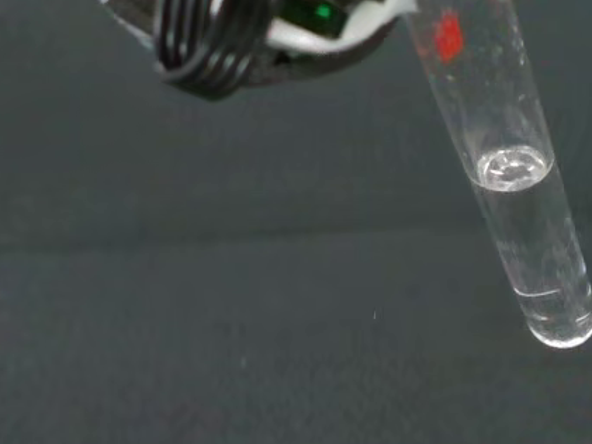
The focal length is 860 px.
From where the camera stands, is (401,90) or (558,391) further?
(401,90)

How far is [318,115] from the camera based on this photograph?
1.797 feet

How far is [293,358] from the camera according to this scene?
0.42m

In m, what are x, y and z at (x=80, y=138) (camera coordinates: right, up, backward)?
(-0.141, 0.055, -0.559)

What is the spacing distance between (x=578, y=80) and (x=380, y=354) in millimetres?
239

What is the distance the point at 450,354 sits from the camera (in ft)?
1.34

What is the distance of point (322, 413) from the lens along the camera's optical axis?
0.39 m

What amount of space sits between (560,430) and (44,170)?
0.34m

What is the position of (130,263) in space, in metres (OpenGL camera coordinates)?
(-0.092, -0.023, -0.474)

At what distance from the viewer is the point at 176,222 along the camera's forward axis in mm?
492

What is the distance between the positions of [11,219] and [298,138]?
0.18 metres

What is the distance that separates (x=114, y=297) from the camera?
1.500 feet

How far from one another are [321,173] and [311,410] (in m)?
0.16

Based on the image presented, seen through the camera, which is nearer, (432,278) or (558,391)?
(558,391)

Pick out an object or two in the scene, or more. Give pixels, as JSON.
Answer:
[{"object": "test tube", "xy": [511, 169]}]

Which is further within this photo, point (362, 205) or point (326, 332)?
point (362, 205)

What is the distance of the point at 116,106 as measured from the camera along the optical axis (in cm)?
58.0

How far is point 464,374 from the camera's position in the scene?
0.40 meters
